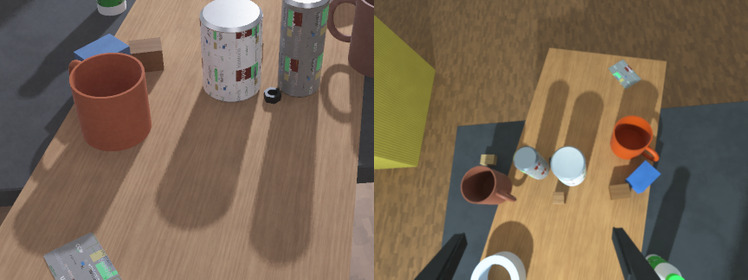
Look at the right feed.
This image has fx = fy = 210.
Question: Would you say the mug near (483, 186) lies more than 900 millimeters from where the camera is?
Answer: nope

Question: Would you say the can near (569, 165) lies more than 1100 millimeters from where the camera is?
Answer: nope

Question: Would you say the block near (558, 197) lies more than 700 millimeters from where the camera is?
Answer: nope

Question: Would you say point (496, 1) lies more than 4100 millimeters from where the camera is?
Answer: nope

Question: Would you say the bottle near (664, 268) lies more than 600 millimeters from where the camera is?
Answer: nope

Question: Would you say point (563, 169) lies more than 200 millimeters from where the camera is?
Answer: yep

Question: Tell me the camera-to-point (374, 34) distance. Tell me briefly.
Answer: The depth is 1153 millimeters.

